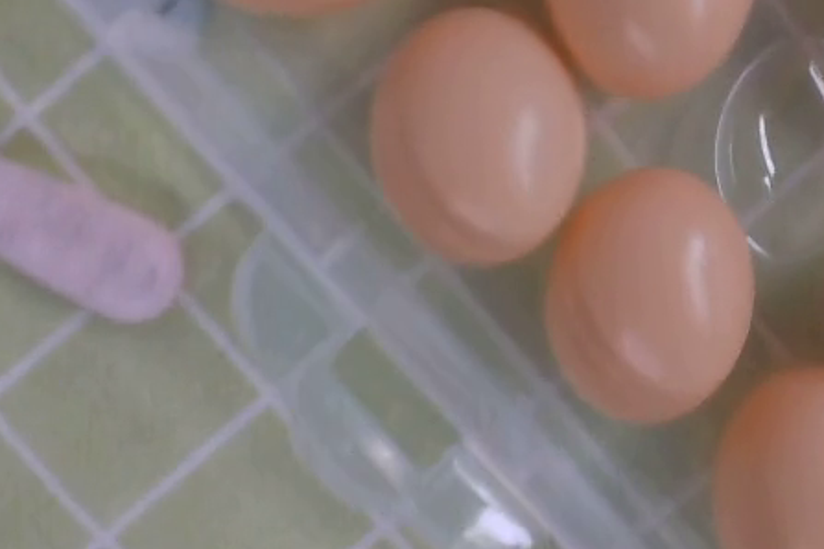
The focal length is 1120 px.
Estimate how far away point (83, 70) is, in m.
0.258
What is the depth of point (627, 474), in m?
0.269
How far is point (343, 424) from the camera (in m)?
0.265
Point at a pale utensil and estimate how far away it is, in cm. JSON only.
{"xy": [70, 244], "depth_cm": 25.4}
